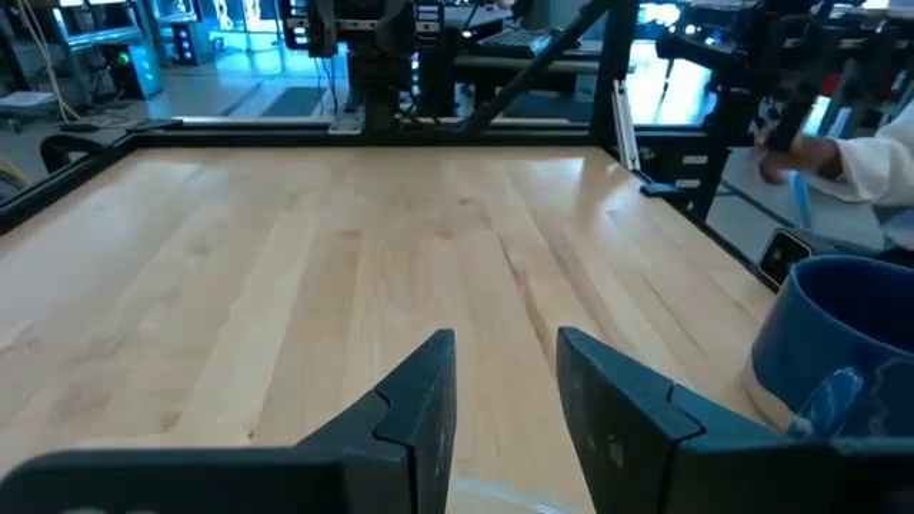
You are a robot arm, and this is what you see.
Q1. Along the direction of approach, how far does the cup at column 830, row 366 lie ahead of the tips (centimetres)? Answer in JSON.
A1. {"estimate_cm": 11}

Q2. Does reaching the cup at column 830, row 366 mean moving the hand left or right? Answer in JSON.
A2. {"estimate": "right"}

